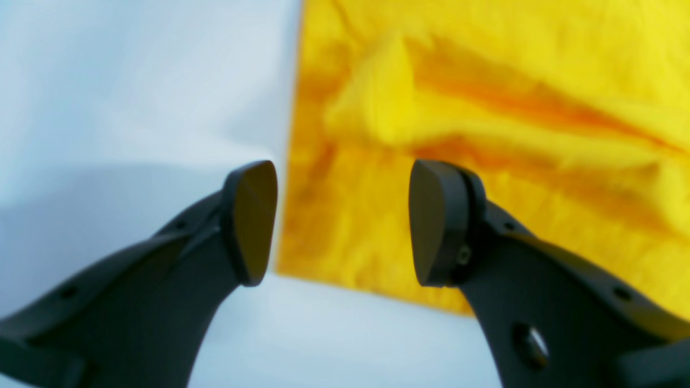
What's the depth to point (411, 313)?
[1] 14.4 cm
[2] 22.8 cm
1
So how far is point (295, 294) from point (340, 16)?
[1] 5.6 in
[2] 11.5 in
1
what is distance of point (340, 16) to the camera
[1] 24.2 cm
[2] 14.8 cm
2
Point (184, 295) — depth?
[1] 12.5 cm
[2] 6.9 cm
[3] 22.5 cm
2
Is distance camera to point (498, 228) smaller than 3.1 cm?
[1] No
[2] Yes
1
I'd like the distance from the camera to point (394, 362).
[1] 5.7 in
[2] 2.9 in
1
